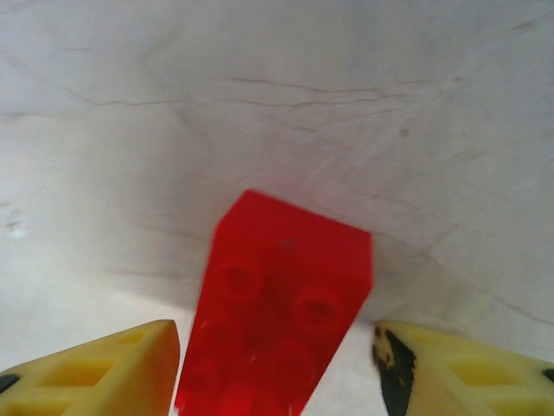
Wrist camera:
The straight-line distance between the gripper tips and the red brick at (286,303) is 3.0 centimeters.
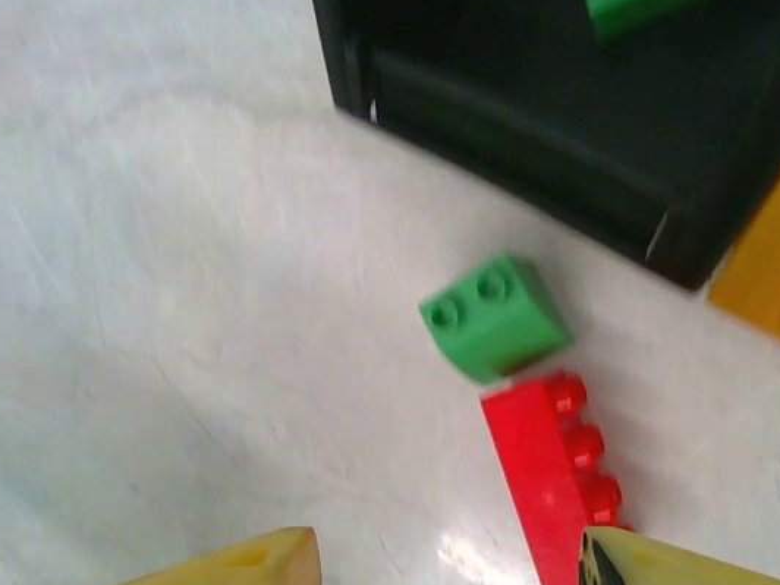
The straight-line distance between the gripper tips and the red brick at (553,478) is 7.0 centimeters.
